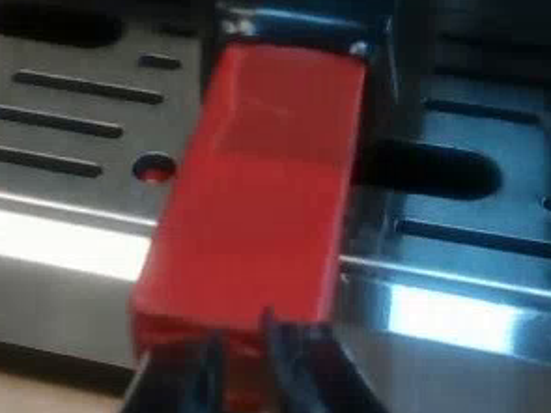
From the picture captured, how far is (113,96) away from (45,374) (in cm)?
7.9

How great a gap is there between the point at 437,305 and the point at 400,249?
1.8 cm

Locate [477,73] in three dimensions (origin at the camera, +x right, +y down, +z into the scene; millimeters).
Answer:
(55, -37, 316)

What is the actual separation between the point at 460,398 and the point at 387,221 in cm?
4.5

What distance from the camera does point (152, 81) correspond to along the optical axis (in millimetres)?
320

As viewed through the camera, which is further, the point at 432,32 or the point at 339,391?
the point at 432,32

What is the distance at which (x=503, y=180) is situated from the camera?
284 mm

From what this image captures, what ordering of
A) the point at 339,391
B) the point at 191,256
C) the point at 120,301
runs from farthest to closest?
the point at 120,301 > the point at 191,256 > the point at 339,391

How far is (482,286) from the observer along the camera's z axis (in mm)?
257

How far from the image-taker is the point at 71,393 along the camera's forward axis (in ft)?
1.01

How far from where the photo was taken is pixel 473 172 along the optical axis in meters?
0.29

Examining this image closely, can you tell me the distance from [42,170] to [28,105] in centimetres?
2.8

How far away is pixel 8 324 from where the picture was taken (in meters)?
0.28

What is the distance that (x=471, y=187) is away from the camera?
0.29 meters

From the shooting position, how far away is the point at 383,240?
0.27m

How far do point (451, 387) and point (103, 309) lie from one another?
0.270 feet

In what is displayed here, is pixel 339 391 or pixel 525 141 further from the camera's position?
pixel 525 141

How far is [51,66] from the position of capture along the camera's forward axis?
323mm

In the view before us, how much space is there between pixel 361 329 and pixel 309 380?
0.489 feet

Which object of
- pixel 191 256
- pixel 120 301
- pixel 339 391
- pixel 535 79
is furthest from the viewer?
pixel 535 79

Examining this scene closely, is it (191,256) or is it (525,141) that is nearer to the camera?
(191,256)

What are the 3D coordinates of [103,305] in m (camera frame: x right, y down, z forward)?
(-0.041, 0.024, 0.269)

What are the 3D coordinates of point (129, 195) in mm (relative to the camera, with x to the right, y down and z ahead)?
(-37, -3, 286)
